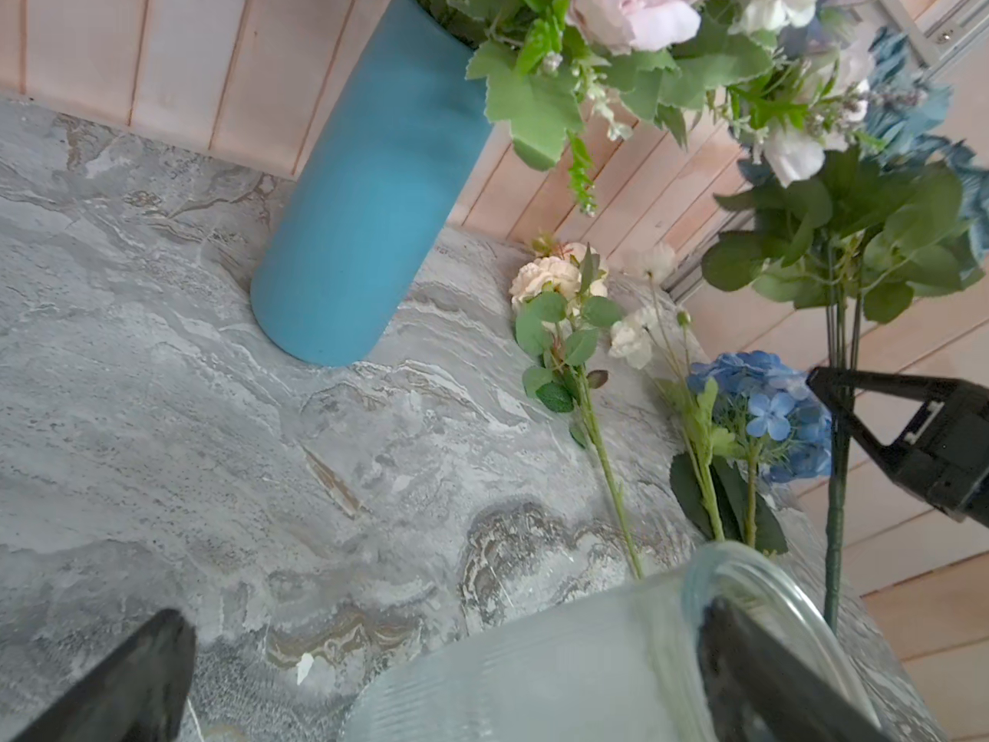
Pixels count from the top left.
**Question:** I need the distance from the fingertips to the blue vase.
A) 22.5cm
B) 14.3cm
**Answer:** A) 22.5cm

